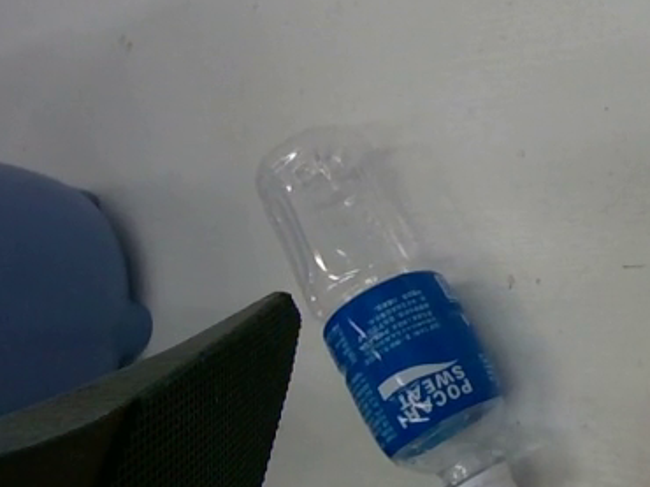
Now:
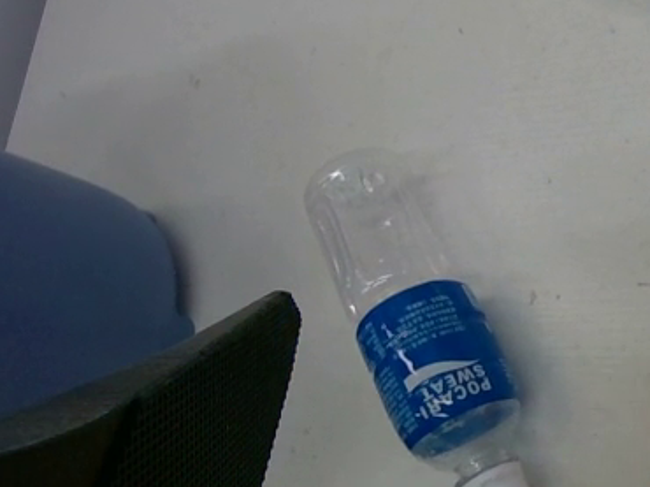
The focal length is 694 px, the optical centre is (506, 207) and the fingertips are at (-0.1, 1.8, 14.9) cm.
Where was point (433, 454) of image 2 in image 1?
[414, 460]
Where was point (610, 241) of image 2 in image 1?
[592, 220]
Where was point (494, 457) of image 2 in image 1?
[479, 460]
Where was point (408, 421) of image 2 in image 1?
[386, 430]
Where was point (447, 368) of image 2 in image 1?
[424, 372]
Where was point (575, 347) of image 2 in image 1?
[559, 333]
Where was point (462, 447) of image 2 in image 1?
[444, 446]
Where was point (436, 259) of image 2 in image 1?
[405, 246]
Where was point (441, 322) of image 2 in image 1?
[415, 321]
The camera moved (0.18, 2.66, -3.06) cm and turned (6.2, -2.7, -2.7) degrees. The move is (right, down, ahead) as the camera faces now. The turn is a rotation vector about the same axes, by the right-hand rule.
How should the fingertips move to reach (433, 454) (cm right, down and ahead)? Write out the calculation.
Same point in image 1: (414, 460)
Lens distortion: small
With the camera's turn undone = (414, 460) rotated by (-6.2, 2.7, 2.7) degrees = (430, 543)
Shift in y = 543 − 454 = 89 px
Pixels from centre = 543 − 207 = 336 px
Depth = (focal length × move down − pixels from centre × move ahead) ÷ shift = (694 × 2.66 − 336 × (-3.06)) ÷ 89 = (1846.04 − (-1028.16)) ÷ 89 = 2874.2 ÷ 89 = 32.3 cm
Right of the camera = (x − centre x) × depth ÷ focal length = (433 − 506) × 32.3 ÷ 694 = -3.4 cm
Down from the camera = (y − centre y) × depth ÷ focal length = (454 − 207) × 32.3 ÷ 694 = 11.5 cm
From the fingertips = (right, down, depth) − fingertips = (-3.4, 11.5, 32.3) − (-0.1, 1.8, 14.9) = (-3.3, 9.7, 17.4) cm
Between the fingers? no
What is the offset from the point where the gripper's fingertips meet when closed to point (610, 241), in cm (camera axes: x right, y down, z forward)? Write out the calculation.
Same point in image 1: (592, 220)
Lens distortion: small
With the camera's turn undone = (592, 220) rotated by (-6.2, 2.7, 2.7) degrees = (624, 301)
Shift in y = 301 − 241 = 60 px
Pixels from centre = 301 − 207 = 94 px
Depth = (focal length × move down − pixels from centre × move ahead) ÷ shift = (694 × 2.66 − 94 × (-3.06)) ÷ 60 = (1846.04 − (-287.64)) ÷ 60 = 2133.68 ÷ 60 = 35.6 cm
Right of the camera = (x − centre x) × depth ÷ focal length = (610 − 506) × 35.6 ÷ 694 = 5.3 cm
Down from the camera = (y − centre y) × depth ÷ focal length = (241 − 207) × 35.6 ÷ 694 = 1.7 cm
From the fingertips = (right, down, depth) − fingertips = (5.3, 1.7, 35.6) − (-0.1, 1.8, 14.9) = (5.4, -0.1, 20.7) cm
Between the fingers? no
